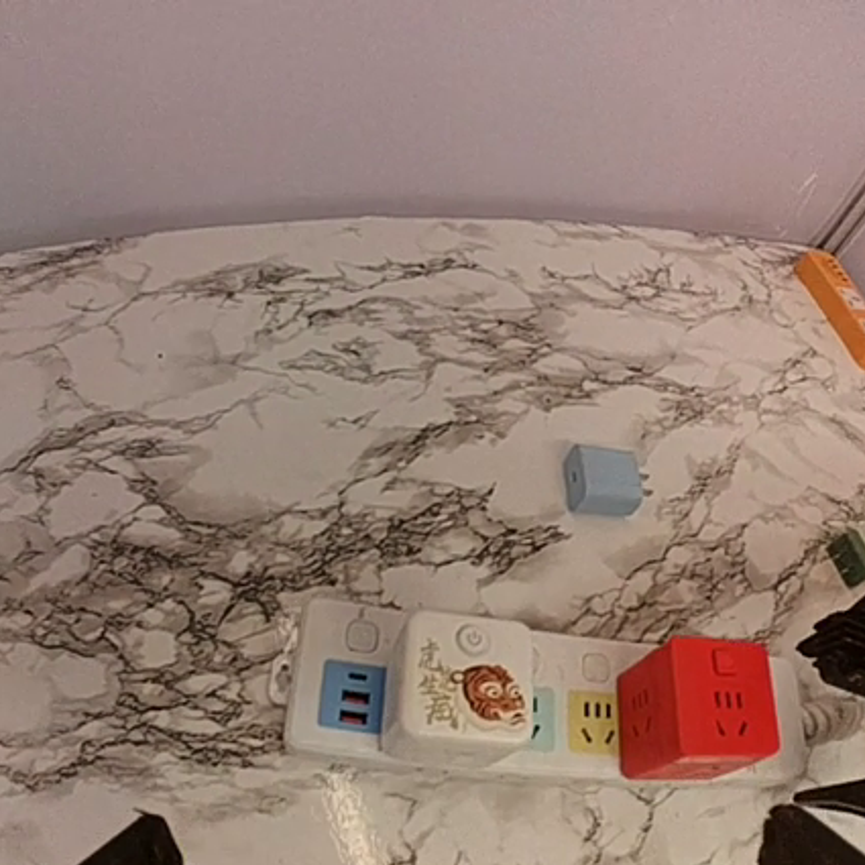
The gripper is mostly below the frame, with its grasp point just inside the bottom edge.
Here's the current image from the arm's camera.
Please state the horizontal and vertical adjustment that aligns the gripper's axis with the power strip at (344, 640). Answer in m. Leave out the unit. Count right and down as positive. -0.060, 0.111
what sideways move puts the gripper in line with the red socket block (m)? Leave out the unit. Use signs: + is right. 0.106
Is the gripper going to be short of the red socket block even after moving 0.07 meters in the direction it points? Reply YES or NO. YES
